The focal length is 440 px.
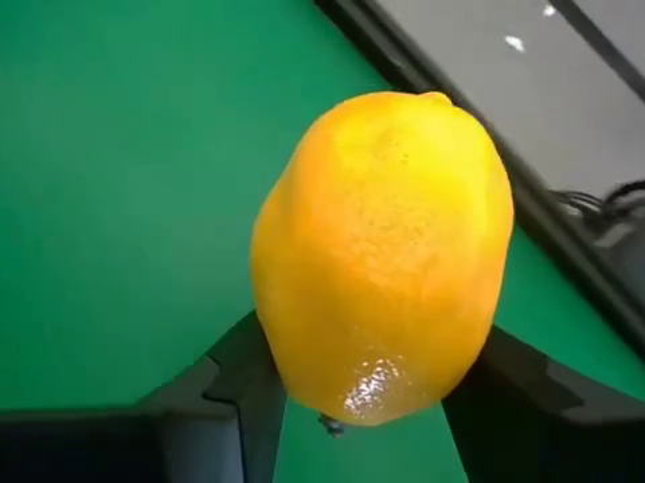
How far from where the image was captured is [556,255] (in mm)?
255

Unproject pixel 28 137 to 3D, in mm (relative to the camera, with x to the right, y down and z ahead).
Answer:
(-153, -54, 227)

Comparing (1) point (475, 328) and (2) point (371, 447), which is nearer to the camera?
(1) point (475, 328)

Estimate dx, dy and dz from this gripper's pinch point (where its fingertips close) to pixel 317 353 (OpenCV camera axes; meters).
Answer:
(-0.012, 0.000, -0.036)

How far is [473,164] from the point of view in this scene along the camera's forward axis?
75mm

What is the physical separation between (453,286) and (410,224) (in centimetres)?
1.2

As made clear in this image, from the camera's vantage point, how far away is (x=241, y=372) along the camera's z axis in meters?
0.07

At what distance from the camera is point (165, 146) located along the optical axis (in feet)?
0.78

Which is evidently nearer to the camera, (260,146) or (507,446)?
(507,446)

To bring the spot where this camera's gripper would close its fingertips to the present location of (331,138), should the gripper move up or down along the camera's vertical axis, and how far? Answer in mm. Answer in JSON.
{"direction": "up", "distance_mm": 37}

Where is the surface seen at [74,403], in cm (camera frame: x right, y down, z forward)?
(-12.0, 7.8, 21.0)

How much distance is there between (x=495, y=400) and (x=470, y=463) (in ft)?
0.06

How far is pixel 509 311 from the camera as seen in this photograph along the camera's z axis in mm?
250

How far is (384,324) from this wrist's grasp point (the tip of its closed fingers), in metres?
0.04

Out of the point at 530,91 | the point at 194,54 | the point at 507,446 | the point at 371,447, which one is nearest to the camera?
the point at 507,446

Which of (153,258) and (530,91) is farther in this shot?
(530,91)

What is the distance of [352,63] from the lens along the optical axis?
26.2 cm

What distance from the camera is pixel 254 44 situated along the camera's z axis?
0.834 feet

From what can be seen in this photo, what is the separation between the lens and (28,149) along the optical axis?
22.6 cm

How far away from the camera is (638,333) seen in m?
0.25

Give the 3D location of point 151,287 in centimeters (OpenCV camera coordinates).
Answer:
(-8.8, 2.4, 22.3)

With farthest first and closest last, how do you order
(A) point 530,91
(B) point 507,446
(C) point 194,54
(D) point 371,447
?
(A) point 530,91
(C) point 194,54
(D) point 371,447
(B) point 507,446

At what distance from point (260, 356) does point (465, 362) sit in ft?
0.12

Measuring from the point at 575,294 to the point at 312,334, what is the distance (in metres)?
0.24

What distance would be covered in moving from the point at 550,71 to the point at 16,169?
4.674ft

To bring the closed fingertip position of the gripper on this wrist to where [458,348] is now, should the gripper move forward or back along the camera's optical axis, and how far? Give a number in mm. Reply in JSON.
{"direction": "back", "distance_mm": 37}

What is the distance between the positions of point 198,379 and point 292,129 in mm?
202
